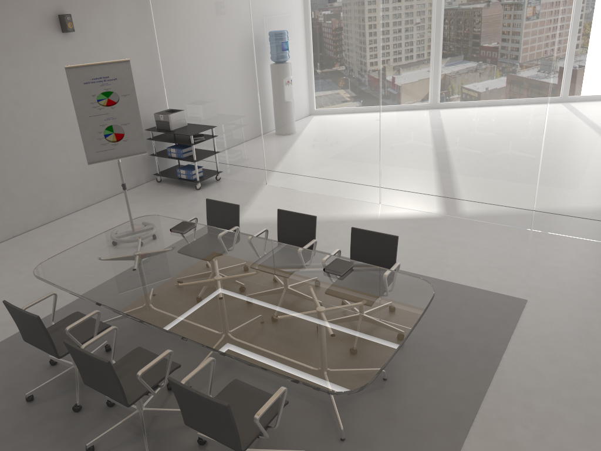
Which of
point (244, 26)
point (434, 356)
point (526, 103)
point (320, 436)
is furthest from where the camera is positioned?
point (244, 26)

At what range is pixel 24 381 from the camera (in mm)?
4065

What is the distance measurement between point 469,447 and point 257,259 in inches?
78.4

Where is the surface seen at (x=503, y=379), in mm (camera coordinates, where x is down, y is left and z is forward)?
(1114, -1466, 3762)

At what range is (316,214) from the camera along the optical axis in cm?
672

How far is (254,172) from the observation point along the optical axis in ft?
26.0

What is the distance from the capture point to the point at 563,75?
5.17m

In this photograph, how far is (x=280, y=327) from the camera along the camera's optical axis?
328 cm

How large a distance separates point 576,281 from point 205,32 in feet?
18.7

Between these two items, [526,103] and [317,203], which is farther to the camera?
[317,203]

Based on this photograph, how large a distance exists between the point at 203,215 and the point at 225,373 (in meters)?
3.28

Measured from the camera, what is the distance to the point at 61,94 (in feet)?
22.5

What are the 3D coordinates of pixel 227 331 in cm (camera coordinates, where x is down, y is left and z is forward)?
(67, 46, 328)

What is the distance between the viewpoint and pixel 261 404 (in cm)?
309

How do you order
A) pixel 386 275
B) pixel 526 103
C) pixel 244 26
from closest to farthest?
pixel 386 275, pixel 526 103, pixel 244 26

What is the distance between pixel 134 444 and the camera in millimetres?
3421

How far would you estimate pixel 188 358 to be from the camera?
4198 mm

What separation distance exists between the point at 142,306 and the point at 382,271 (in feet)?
5.66

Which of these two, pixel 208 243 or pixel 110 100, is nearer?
pixel 208 243

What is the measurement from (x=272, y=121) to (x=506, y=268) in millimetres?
3793

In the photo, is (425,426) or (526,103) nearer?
(425,426)

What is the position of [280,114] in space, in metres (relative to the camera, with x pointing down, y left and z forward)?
(-1.54, 0.27, 7.23)

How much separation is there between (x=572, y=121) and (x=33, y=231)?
6518 millimetres
